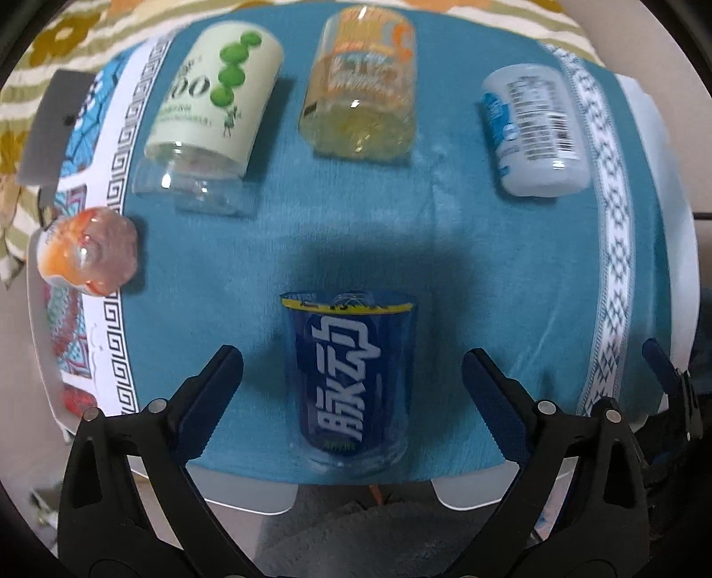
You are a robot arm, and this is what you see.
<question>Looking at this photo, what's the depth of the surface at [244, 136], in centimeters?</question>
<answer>Roughly 11.4 cm from the viewpoint.</answer>
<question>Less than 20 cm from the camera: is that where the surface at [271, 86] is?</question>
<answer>Yes.</answer>
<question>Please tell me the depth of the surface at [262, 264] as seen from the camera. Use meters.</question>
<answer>That's 0.155 m.</answer>
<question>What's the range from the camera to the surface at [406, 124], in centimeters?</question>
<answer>11.6 cm or so.</answer>
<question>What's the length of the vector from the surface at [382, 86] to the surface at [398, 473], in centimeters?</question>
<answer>Looks like 23.9 cm.</answer>
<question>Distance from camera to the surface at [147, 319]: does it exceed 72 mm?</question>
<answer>Yes.</answer>
